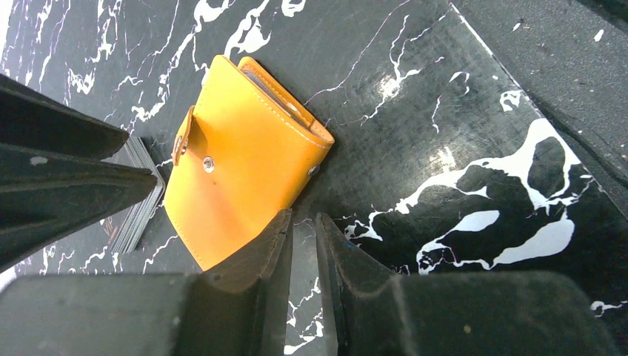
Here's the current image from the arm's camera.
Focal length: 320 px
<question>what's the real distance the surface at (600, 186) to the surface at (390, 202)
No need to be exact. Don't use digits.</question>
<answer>seven centimetres</answer>
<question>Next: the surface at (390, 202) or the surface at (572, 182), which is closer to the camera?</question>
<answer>the surface at (572, 182)</answer>
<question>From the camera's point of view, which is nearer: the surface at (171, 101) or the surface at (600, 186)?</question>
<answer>the surface at (600, 186)</answer>
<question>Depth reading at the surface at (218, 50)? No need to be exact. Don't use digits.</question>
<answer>nineteen centimetres</answer>
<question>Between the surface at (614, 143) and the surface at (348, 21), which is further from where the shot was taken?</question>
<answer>the surface at (348, 21)</answer>
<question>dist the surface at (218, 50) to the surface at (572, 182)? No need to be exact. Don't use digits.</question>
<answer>eighteen centimetres</answer>
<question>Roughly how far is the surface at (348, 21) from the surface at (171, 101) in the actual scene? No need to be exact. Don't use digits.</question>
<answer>fourteen centimetres</answer>
